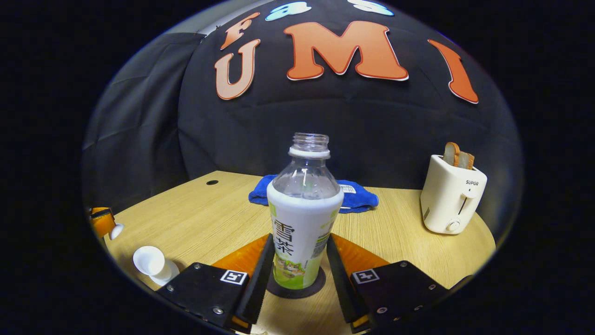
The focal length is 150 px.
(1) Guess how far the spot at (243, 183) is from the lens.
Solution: 512 mm or so.
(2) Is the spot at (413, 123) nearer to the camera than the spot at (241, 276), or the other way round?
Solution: The nearer one is the spot at (241, 276).
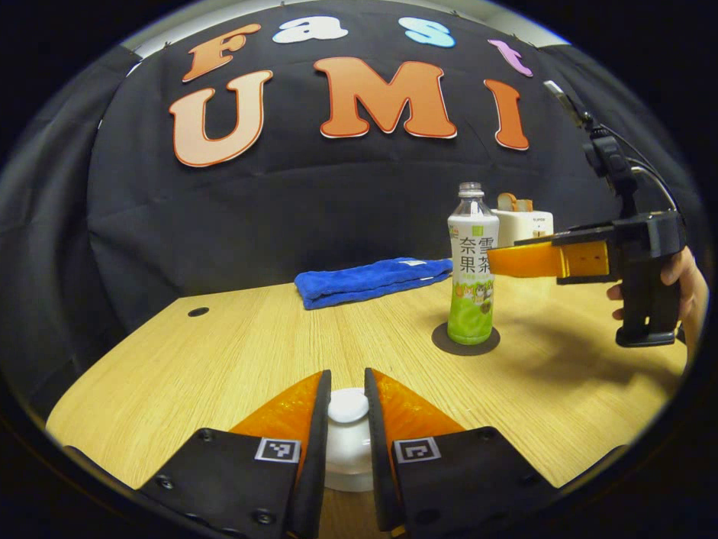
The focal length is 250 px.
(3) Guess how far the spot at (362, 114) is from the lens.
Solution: 521 mm or so.
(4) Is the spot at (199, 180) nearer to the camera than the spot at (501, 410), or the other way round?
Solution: The nearer one is the spot at (501, 410).
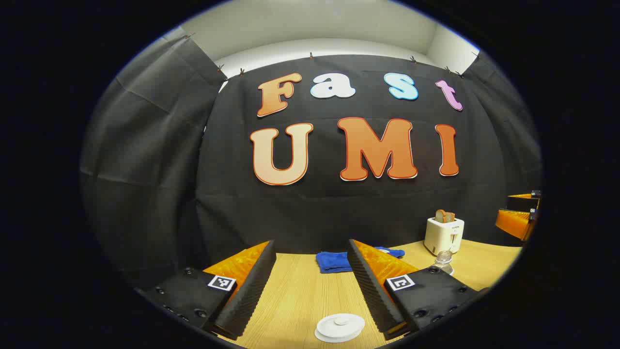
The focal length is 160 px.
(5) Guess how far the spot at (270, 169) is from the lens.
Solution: 727 mm or so.
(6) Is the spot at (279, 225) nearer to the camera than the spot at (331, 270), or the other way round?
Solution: The nearer one is the spot at (331, 270).
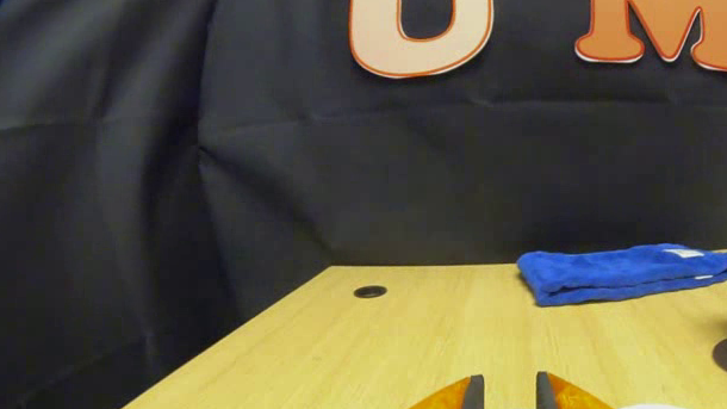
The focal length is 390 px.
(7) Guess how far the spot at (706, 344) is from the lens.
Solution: 261 mm or so.
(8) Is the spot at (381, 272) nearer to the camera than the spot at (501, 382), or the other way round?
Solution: The nearer one is the spot at (501, 382).
